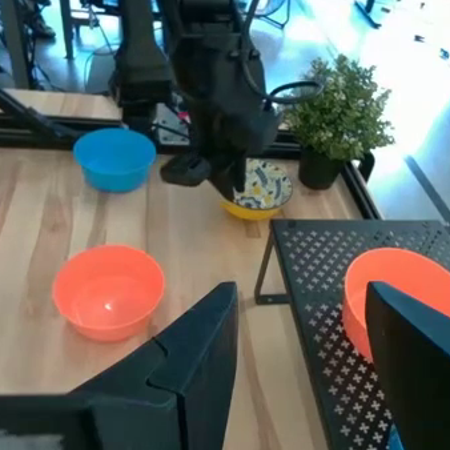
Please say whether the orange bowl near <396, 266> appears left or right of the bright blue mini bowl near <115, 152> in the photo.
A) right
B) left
A
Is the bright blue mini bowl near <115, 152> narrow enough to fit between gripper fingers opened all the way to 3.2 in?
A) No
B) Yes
A
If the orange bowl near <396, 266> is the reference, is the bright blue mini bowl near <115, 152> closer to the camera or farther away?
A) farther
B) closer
A
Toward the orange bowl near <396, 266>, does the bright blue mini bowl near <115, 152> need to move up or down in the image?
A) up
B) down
B
